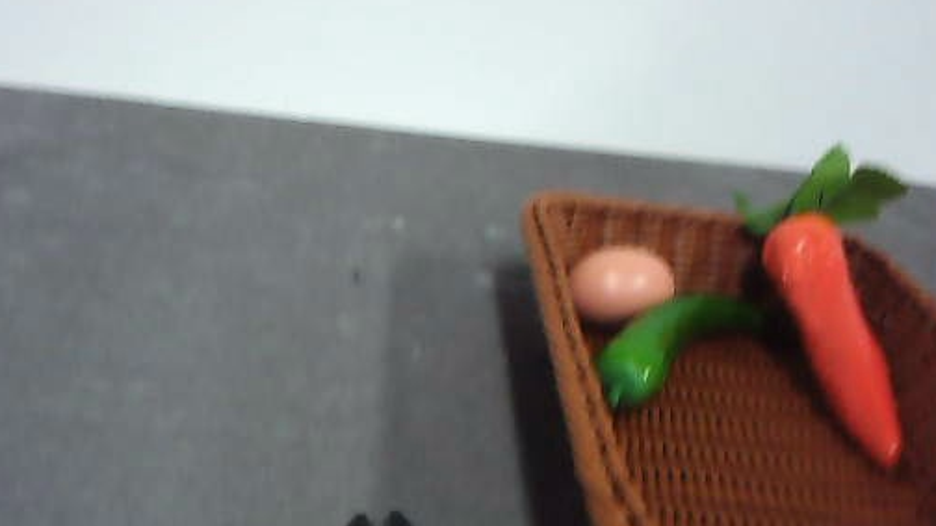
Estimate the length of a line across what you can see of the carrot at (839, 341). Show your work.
True size ≈ 3.0 cm
Endpoints: (807, 353), (870, 331)
Size in the image = √((870 - 807)² + (353 - 331)²) = 67 px
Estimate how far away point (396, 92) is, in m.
0.71
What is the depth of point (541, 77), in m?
0.71
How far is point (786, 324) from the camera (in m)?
0.44
